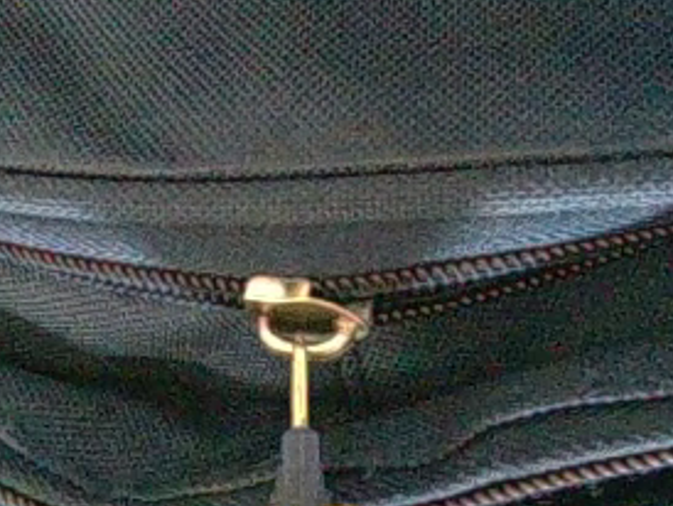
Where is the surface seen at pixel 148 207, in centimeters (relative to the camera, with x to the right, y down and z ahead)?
(-2.1, -0.5, 10.8)

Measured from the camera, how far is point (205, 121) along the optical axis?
0.105 metres

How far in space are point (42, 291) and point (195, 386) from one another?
0.077 ft

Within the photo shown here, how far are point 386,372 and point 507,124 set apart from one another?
3.6cm

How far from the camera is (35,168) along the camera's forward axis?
0.109m

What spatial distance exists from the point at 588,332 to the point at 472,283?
16mm

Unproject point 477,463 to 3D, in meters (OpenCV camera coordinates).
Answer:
(0.017, 0.025, 0.116)

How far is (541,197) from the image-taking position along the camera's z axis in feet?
0.333

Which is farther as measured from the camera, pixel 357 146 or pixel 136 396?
pixel 136 396

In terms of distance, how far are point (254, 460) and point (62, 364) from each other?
1.15 inches

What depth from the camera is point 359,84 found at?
0.103 m

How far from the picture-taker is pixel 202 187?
10.6 cm

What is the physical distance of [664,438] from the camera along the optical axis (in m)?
0.110

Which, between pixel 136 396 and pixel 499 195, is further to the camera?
pixel 136 396

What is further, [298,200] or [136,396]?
[136,396]

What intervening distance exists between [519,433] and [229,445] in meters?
0.037

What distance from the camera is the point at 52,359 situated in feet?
0.422

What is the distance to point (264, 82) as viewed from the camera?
0.341 ft

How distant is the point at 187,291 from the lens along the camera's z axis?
115mm

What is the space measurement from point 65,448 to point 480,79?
72 millimetres

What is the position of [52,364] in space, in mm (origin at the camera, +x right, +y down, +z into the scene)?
(-38, 15, 129)
